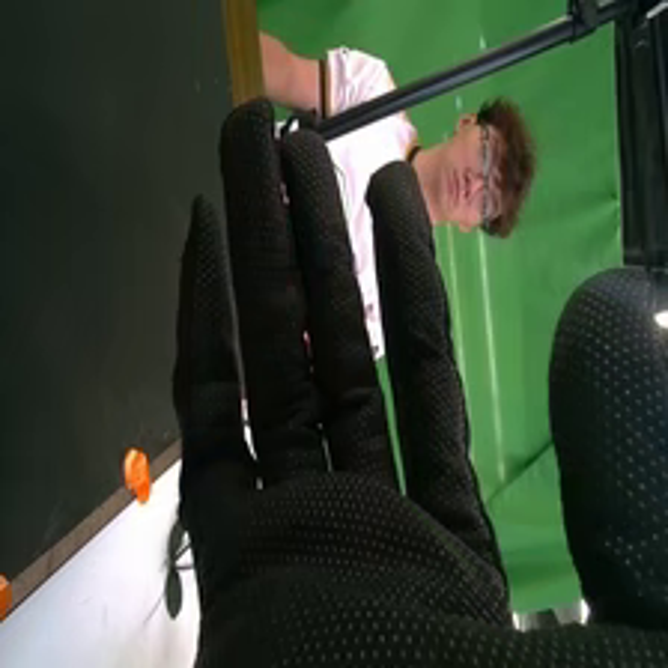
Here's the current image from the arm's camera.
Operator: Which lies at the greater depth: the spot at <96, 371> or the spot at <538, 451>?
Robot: The spot at <538, 451>.
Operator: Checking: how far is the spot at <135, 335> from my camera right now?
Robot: 21.3 cm.
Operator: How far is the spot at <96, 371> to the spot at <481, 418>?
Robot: 150.7 cm.
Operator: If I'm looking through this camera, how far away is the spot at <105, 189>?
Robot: 19.9 cm.
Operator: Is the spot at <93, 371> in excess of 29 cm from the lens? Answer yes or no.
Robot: No.
